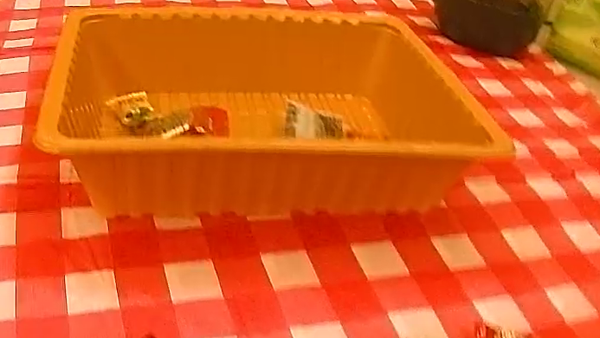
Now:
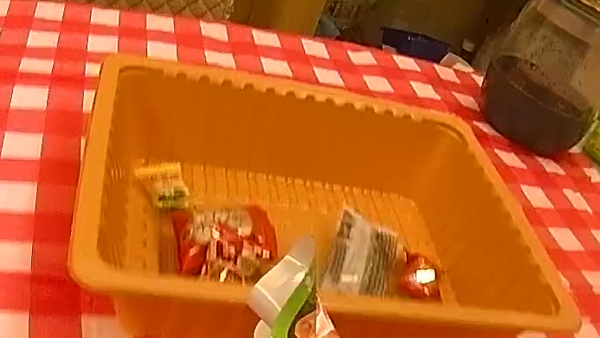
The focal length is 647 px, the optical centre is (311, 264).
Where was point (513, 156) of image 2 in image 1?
[471, 59]
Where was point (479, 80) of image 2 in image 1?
[432, 2]
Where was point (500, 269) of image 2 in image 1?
[442, 127]
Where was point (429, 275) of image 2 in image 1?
hidden
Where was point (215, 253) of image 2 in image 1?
hidden
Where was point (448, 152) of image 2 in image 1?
[387, 47]
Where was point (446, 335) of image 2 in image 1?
[387, 179]
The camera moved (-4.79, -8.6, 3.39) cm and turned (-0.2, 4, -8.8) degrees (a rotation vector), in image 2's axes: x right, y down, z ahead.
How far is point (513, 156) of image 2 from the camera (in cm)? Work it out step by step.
In image 1: (471, 59)
Lens distortion: too large to triangulate
Depth by eye ≈ 62.0 cm
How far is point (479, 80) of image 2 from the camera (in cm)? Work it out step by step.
In image 1: (432, 2)
Lens distortion: too large to triangulate
Depth by eye ≈ 73.9 cm
